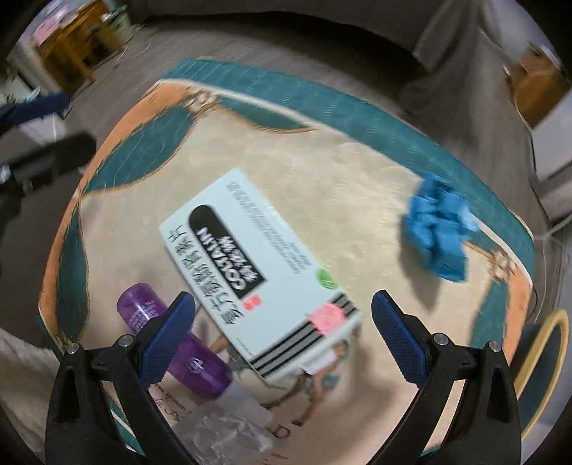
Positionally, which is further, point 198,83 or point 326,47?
point 326,47

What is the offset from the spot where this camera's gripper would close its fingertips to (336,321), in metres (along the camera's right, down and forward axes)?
(0.029, 0.013, -0.013)

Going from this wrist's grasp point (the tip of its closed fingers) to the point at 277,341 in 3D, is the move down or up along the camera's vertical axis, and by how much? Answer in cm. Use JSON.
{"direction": "down", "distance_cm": 2.5}

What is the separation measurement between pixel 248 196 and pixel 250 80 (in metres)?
0.13

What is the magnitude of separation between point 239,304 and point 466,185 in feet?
0.66

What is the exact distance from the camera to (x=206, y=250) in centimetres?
12.9

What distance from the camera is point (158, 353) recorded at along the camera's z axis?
0.218 ft

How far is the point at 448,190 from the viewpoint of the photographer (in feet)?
0.38

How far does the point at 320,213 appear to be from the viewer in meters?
0.15

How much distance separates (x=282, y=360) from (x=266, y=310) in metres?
0.03

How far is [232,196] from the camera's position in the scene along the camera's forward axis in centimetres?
13.7

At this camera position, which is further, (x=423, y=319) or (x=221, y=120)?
(x=221, y=120)

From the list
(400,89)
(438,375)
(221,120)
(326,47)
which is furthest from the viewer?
(326,47)

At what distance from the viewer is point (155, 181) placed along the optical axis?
163 millimetres

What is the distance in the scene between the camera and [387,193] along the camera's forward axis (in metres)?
0.15

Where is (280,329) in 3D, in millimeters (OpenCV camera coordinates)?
(-1, 54, 118)

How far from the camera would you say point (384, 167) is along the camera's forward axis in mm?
150

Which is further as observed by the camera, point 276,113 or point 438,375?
point 276,113

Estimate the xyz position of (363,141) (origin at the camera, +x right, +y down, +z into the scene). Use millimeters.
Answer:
(63, -73, 154)

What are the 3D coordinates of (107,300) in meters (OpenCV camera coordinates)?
(-0.154, 0.058, 0.140)

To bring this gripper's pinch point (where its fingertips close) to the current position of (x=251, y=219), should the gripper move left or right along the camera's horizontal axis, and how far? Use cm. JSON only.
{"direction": "left", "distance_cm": 2.0}

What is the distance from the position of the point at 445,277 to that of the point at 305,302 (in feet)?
0.30

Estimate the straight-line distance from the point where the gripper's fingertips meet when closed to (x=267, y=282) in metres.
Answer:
0.01

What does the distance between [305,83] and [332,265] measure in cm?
16.0

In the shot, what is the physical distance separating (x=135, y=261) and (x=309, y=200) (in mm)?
145

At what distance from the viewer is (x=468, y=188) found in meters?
0.14

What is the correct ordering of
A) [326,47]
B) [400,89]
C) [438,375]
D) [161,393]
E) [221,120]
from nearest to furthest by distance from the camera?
1. [438,375]
2. [161,393]
3. [221,120]
4. [400,89]
5. [326,47]
